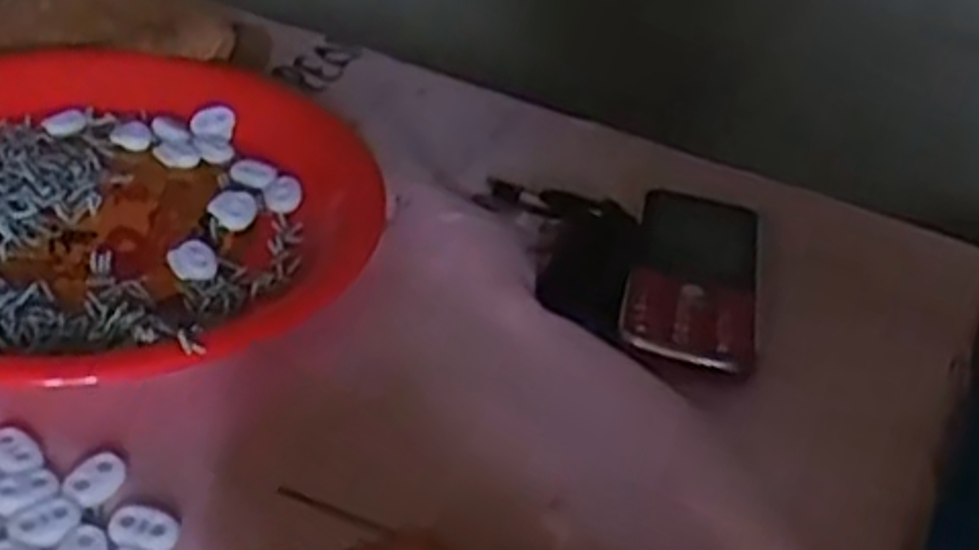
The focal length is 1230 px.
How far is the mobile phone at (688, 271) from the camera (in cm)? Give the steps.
Edge pixels: (690, 195), (690, 364)
Actual span across the line of sight ≈ 7.1 cm
Apparent span = 364 − 195 = 169 px
Depth = focal length × actual span / apparent span = 1230 × 7.1 / 169 = 51.7 cm
